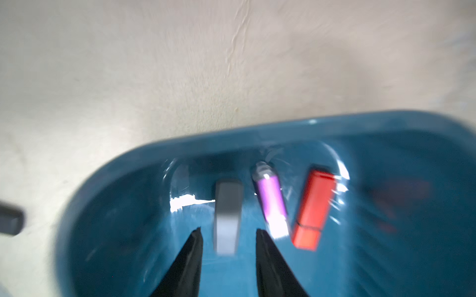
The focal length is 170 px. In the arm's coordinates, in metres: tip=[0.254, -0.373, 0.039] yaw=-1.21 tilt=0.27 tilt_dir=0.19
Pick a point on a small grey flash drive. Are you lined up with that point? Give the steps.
Small grey flash drive: pixel (228, 191)
Where the gripper would land: (232, 224)
Offset right in the image ≈ -0.002 m
Offset up in the image ≈ 0.020 m
Image right, in the arm's axes = (cos(yaw), sin(yaw)) = (cos(-1.21), sin(-1.21)) = (0.353, -0.936)
Image up, in the arm's axes = (-sin(yaw), cos(yaw)) = (0.936, 0.353)
Move = offset right × image right + offset up × image up = -0.002 × (0.353, -0.936) + 0.020 × (0.936, 0.353) = (0.018, 0.009) m
New position = tip + move = (0.254, -0.373) + (0.018, 0.009) = (0.272, -0.364) m
Distance to move = √(0.018² + 0.009²) = 0.02012 m
Lined up (within 0.02 m)? 0.02012 ≥ 0.02, so no
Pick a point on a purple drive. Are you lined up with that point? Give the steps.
Purple drive: pixel (265, 176)
Where the gripper would land: (232, 224)
Offset right in the image ≈ 0.022 m
Offset up in the image ≈ 0.028 m
Image right, in the arm's axes = (cos(yaw), sin(yaw)) = (cos(-1.21), sin(-1.21)) = (0.353, -0.936)
Image up, in the arm's axes = (-sin(yaw), cos(yaw)) = (0.936, 0.353)
Move = offset right × image right + offset up × image up = 0.022 × (0.353, -0.936) + 0.028 × (0.936, 0.353) = (0.034, -0.011) m
New position = tip + move = (0.254, -0.373) + (0.034, -0.011) = (0.288, -0.384) m
Distance to move = √(0.034² + (-0.011)²) = 0.036 m
Lined up (within 0.02 m)? 0.036 ≥ 0.02, so no
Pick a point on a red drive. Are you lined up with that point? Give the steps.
Red drive: pixel (314, 208)
Where the gripper would land: (232, 224)
Offset right in the image ≈ 0.057 m
Offset up in the image ≈ 0.006 m
Image right, in the arm's axes = (cos(yaw), sin(yaw)) = (cos(-1.21), sin(-1.21)) = (0.353, -0.936)
Image up, in the arm's axes = (-sin(yaw), cos(yaw)) = (0.936, 0.353)
Move = offset right × image right + offset up × image up = 0.057 × (0.353, -0.936) + 0.006 × (0.936, 0.353) = (0.026, -0.051) m
New position = tip + move = (0.254, -0.373) + (0.026, -0.051) = (0.280, -0.424) m
Distance to move = √(0.026² + (-0.051)²) = 0.057 m
Lined up (within 0.02 m)? 0.057 ≥ 0.02, so no
